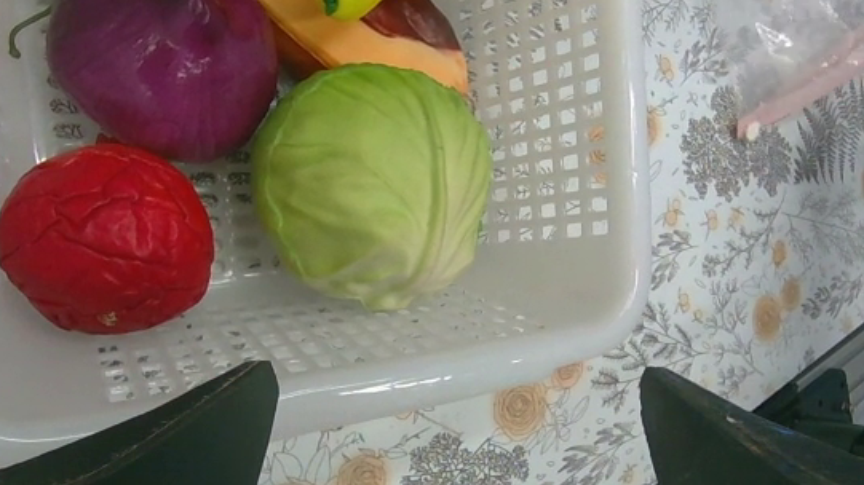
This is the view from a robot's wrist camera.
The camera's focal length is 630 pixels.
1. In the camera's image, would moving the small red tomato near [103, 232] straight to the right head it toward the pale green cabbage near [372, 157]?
yes
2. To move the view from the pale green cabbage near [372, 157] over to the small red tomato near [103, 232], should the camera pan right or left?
left
